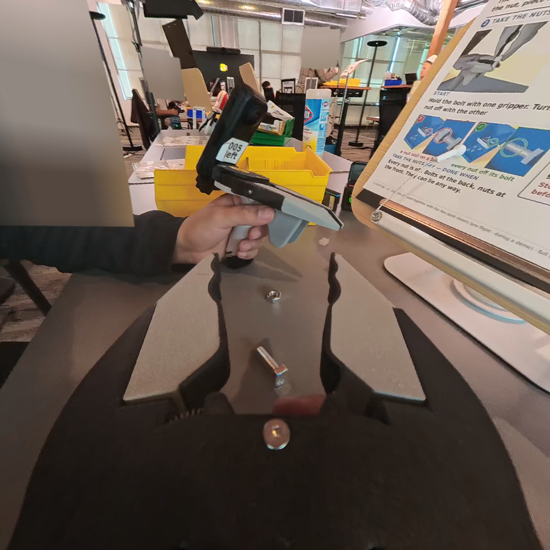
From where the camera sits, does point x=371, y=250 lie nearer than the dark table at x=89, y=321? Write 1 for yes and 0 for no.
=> 0
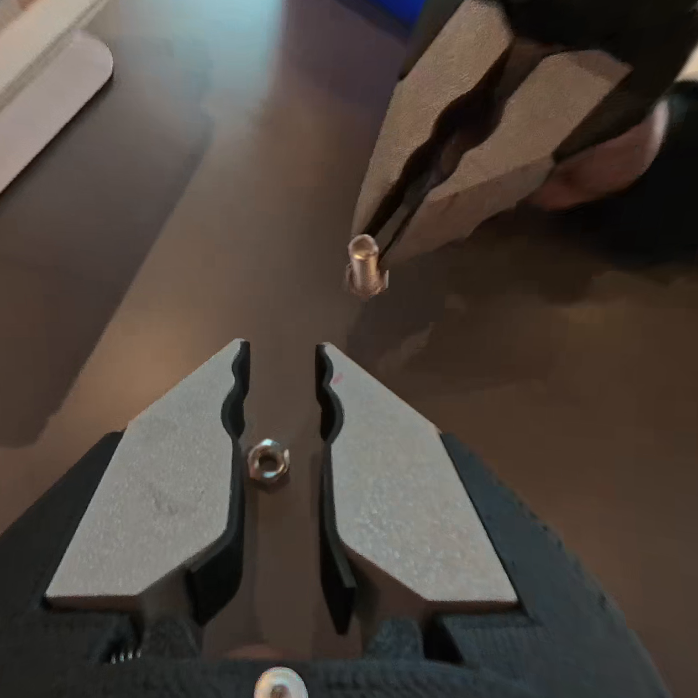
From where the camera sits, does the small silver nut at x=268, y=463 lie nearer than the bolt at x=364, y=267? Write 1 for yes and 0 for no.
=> 0
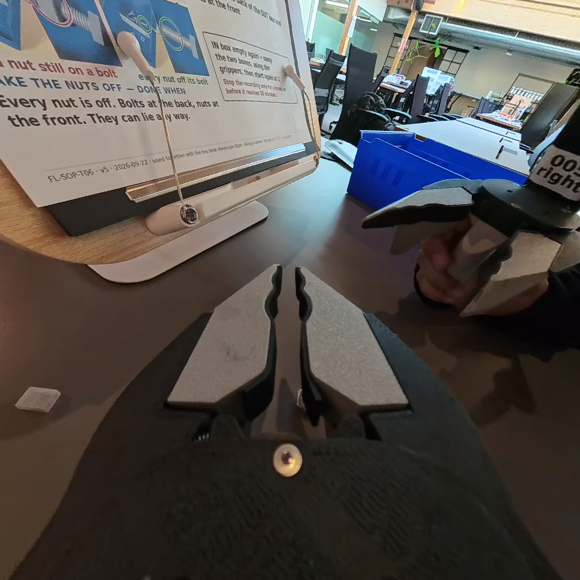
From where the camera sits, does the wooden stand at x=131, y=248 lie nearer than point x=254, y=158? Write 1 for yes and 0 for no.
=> 1
